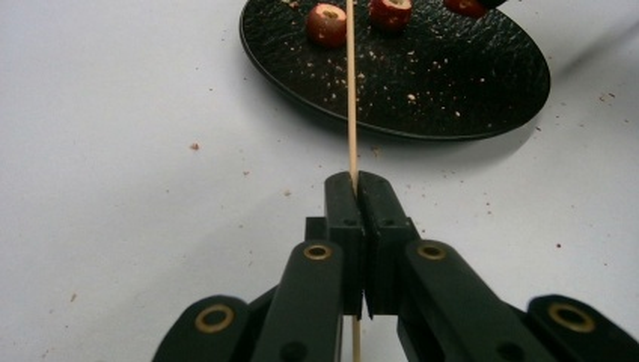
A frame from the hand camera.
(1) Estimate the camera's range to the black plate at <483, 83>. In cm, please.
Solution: Estimated at 21.4 centimeters.
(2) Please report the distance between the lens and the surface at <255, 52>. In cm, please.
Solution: The surface at <255, 52> sits about 19.1 centimeters away.
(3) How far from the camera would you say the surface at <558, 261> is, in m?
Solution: Around 0.153 meters.
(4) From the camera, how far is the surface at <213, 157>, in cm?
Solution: Close to 16.9 centimeters.
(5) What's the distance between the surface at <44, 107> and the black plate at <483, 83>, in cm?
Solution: The distance is about 26.2 centimeters.
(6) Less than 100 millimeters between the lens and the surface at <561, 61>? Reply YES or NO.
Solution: NO
